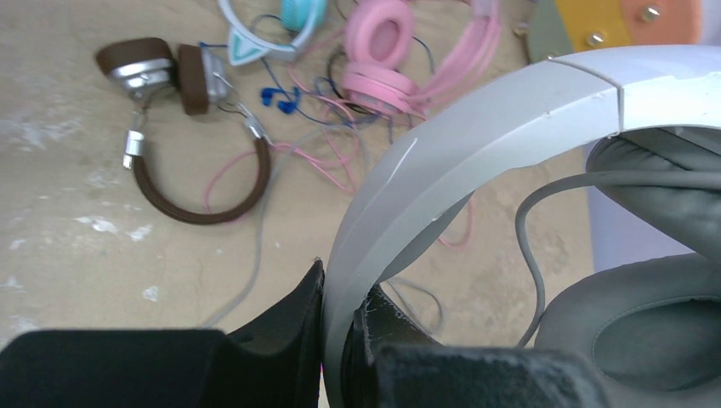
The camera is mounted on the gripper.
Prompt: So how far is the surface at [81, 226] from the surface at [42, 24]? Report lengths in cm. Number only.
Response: 22.4

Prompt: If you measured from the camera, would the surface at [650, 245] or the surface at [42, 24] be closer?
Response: surface at [42, 24]

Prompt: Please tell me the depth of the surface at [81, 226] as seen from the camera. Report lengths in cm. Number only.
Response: 39.1

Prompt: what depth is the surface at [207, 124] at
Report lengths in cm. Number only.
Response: 45.4

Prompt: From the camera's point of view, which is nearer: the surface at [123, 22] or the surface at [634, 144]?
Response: surface at [634, 144]

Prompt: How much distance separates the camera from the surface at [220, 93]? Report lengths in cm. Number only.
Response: 40.6

